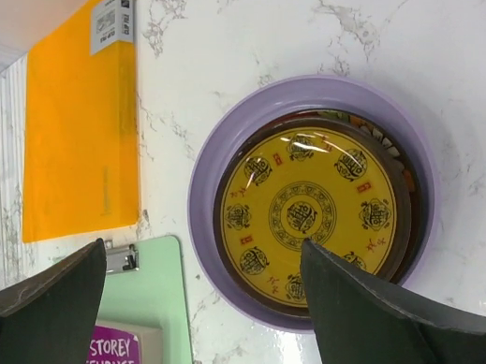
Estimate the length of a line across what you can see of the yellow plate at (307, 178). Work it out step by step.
Real size ≈ 14.9 cm
Edges: (220, 250), (399, 171)
Size in the image = sqrt((399 - 220)^2 + (250 - 171)^2) = 196 px
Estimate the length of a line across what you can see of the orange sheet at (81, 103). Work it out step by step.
Real size ≈ 31.1 cm
Edges: (81, 8), (81, 232)
Size in the image = 232 - 8 = 224 px
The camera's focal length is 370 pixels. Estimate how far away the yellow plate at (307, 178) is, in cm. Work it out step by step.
Depth = focal length * real size / size in the image = 370 * 14.9 / 196 = 28.1 cm
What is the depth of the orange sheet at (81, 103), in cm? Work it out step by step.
Depth = focal length * real size / size in the image = 370 * 31.1 / 224 = 51.4 cm
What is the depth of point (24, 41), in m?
0.569
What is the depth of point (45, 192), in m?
0.515
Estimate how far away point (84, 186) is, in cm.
45.8
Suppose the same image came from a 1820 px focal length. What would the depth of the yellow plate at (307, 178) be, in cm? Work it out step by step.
Depth = focal length * real size / size in the image = 1820 * 14.9 / 196 = 138.4 cm
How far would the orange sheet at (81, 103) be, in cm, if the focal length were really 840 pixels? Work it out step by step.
Depth = focal length * real size / size in the image = 840 * 31.1 / 224 = 116.6 cm
